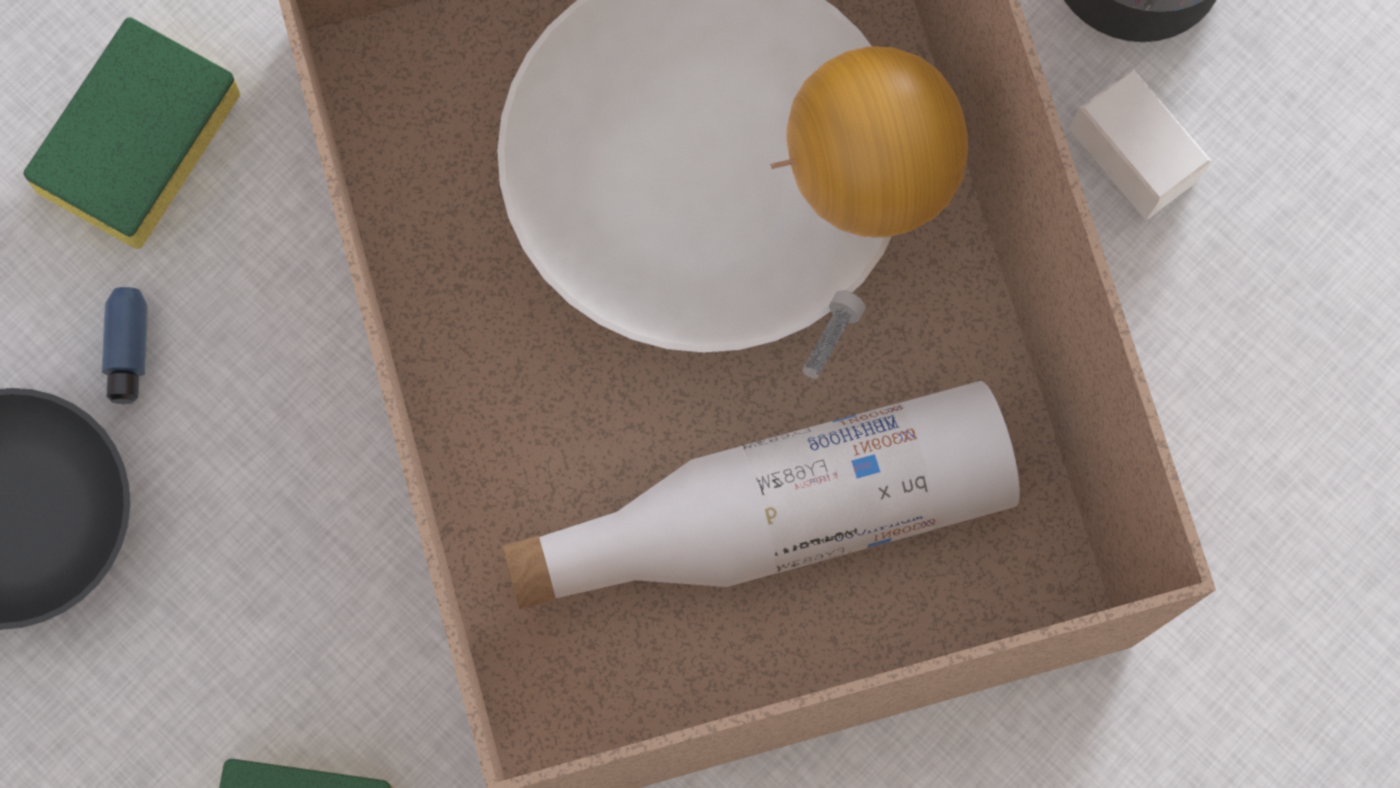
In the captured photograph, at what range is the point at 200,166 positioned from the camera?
1213 mm

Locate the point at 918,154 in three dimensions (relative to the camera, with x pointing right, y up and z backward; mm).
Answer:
(94, 103, -1083)

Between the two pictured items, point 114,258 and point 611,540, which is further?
point 114,258

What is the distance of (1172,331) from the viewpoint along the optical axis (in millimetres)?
1210

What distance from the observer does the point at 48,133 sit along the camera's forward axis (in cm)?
118.7

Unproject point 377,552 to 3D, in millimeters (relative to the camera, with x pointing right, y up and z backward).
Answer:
(-150, -74, -1172)

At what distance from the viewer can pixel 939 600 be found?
1172 millimetres

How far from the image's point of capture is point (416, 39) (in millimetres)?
1229

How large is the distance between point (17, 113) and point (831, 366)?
16.16 inches

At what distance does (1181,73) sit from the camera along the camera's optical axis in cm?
124.0

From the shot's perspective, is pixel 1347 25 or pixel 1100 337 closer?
pixel 1100 337

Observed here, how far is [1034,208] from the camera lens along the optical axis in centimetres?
111.5

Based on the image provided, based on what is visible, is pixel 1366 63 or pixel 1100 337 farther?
pixel 1366 63

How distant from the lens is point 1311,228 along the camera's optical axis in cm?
122.4

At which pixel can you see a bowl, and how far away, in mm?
[677,169], 1213 mm

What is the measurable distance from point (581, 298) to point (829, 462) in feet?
0.451

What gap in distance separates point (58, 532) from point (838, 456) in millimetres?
362

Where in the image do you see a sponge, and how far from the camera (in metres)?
(132, 132), 1.188 metres

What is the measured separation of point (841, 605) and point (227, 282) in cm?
32.9
